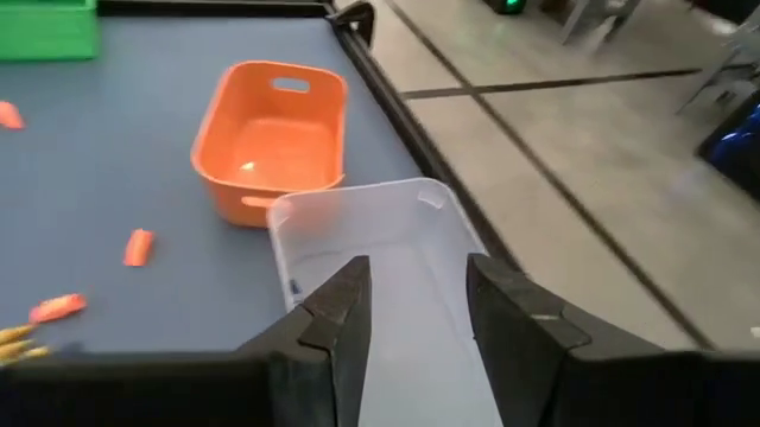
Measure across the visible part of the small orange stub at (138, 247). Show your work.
Physical size ≈ 2.5 cm
Opposite edges: (134, 266), (143, 230)
Apparent size = sqrt((143 - 134)^2 + (266 - 230)^2) = 37 px
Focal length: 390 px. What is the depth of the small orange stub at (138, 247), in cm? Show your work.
Depth = focal length * physical size / apparent size = 390 * 2.5 / 37 = 26.4 cm
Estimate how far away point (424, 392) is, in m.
0.24
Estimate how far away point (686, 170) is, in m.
2.03
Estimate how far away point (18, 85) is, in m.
0.35
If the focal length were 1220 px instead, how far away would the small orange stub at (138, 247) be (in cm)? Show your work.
Depth = focal length * physical size / apparent size = 1220 * 2.5 / 37 = 82.4 cm
